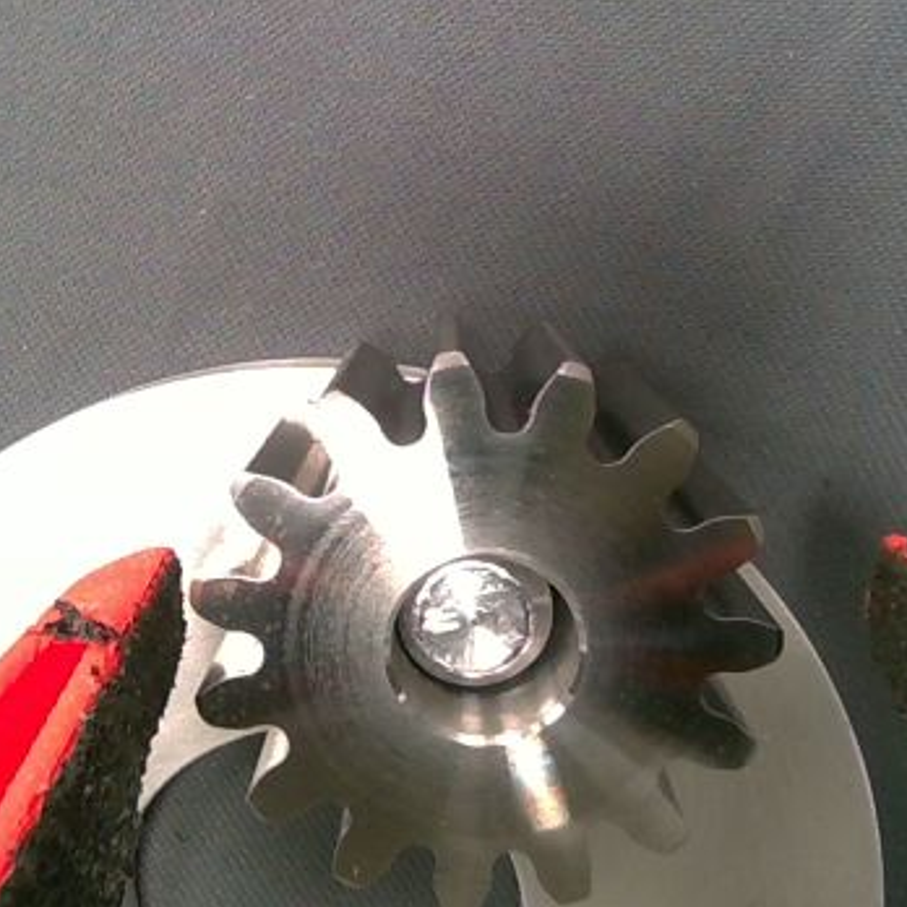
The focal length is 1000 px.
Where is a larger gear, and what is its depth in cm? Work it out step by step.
Location: (486, 629)
Edges: (260, 455), (666, 769)
Size in the image = √((666 − 260)² + (769 − 455)²) = 513 px
True size ≈ 4.5 cm
Distance = focal length × true size ÷ size in the image = 1000 × 4.5 ÷ 513 = 8.8 cm
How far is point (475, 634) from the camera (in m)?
0.088
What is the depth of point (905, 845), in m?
0.126
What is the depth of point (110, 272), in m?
0.119
